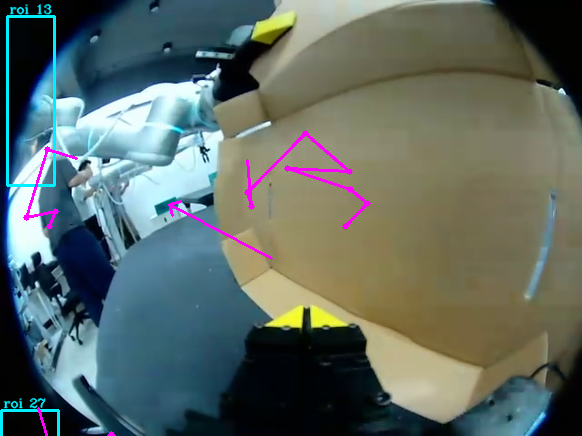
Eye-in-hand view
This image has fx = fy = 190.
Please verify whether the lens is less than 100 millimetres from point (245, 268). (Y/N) N
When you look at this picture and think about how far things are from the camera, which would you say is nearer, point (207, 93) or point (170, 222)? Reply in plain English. That would be point (207, 93).
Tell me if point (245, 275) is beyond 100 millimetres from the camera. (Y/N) Y
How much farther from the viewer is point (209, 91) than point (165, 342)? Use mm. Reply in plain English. Approximately 105 millimetres.
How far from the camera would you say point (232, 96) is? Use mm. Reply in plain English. That's 194 millimetres.
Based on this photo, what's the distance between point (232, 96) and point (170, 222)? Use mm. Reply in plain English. They're about 2631 millimetres apart.
